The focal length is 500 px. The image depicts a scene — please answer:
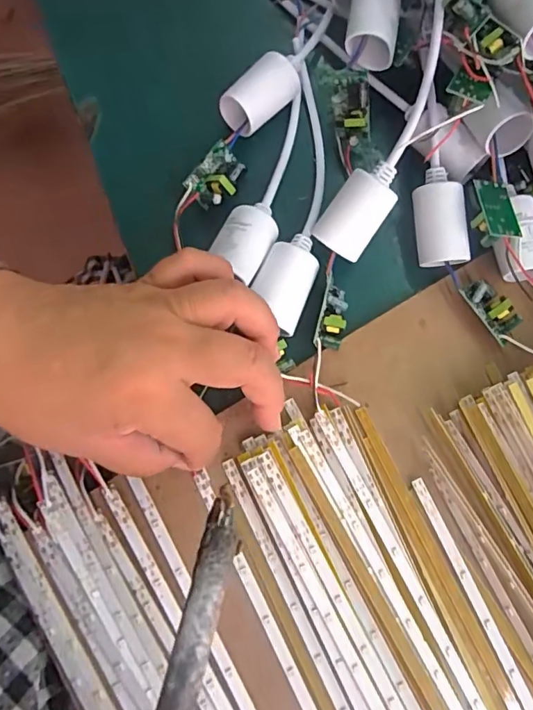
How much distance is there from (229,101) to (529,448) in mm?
244

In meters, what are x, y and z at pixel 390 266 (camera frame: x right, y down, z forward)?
(0.073, -0.052, 0.277)

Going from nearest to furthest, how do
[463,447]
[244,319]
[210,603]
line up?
[210,603], [244,319], [463,447]

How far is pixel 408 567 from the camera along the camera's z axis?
0.793 ft

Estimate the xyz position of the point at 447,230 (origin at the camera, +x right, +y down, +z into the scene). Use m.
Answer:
(0.097, -0.066, 0.250)

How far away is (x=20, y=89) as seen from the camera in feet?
3.407

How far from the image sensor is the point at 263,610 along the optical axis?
250 millimetres

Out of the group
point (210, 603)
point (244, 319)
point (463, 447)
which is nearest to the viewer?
point (210, 603)

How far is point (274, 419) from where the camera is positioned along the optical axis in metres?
0.240

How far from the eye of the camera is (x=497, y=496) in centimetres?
24.4

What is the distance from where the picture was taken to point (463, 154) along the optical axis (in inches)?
10.26

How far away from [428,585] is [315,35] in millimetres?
316

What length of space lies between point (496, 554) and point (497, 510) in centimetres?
2.1

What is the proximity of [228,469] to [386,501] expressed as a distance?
81mm

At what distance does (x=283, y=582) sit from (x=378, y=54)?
287 mm

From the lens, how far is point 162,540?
10.17 inches

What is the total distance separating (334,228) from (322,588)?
0.181m

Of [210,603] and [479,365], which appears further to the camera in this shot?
[479,365]

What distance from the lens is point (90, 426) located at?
0.703ft

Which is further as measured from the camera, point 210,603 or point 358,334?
point 358,334

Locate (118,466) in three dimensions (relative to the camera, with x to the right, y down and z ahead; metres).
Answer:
(-0.063, 0.049, 0.236)

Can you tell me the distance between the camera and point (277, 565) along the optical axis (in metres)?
0.251

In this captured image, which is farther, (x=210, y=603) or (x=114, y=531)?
(x=114, y=531)
